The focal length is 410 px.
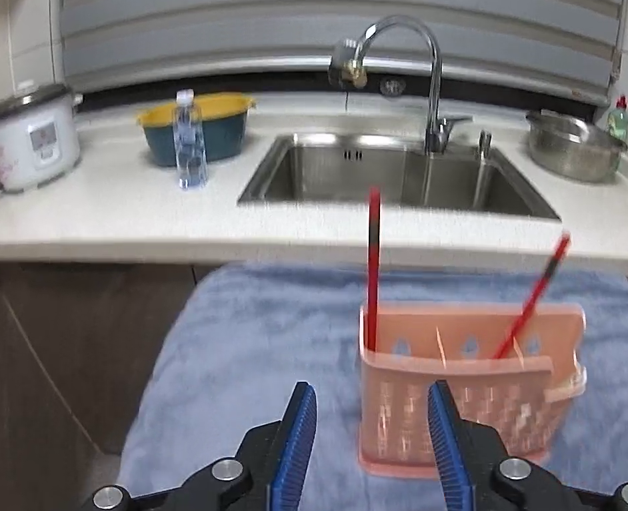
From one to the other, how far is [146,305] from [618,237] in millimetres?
862

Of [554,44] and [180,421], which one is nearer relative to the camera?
[180,421]

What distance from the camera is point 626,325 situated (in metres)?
0.454

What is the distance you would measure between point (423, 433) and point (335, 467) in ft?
0.313

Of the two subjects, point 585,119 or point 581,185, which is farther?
point 585,119

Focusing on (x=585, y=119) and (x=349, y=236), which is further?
(x=585, y=119)

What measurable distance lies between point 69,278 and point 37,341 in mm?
277

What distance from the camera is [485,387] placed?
0.259 metres

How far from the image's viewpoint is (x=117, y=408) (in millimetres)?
884

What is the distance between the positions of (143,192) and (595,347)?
80.7 centimetres

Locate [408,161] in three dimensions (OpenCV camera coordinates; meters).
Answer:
(0.233, -0.238, 0.997)

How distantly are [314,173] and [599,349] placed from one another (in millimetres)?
795

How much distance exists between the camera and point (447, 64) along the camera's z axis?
0.981 meters

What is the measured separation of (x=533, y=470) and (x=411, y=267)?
1.726 ft

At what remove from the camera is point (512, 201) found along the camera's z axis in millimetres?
802

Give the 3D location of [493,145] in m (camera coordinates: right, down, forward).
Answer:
(0.477, -0.308, 1.011)

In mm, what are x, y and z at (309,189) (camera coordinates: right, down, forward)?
(-15, -173, 1067)

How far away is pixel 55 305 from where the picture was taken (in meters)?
0.716

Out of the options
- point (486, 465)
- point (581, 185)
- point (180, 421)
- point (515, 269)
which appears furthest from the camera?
point (581, 185)

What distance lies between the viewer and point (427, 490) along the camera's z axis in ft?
1.005

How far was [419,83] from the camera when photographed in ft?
3.447

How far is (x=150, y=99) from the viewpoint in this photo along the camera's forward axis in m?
1.121

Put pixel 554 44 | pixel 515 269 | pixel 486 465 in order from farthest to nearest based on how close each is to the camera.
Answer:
1. pixel 554 44
2. pixel 515 269
3. pixel 486 465
